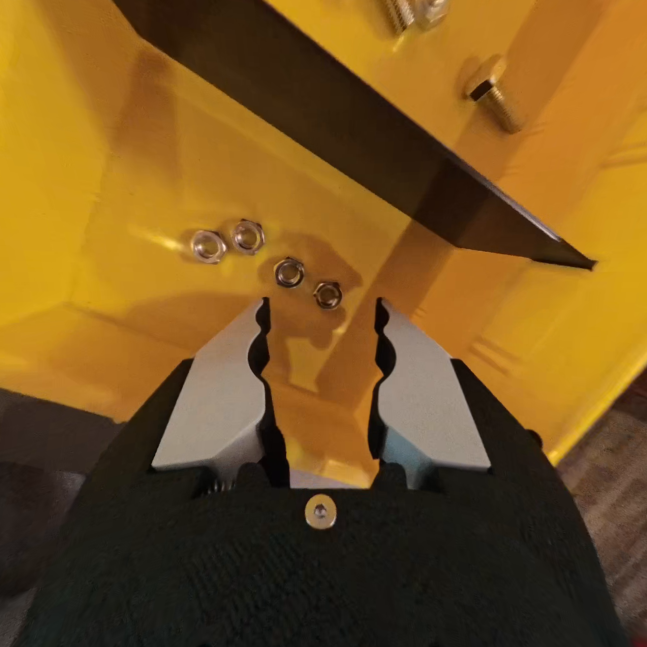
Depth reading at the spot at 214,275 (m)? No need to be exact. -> 0.15 meters
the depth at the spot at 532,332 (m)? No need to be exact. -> 0.11 meters
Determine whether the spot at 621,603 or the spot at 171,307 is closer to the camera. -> the spot at 171,307
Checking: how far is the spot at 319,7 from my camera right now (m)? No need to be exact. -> 0.12 meters
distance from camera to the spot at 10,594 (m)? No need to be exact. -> 0.20 meters
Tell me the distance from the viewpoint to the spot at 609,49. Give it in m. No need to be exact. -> 0.13 meters
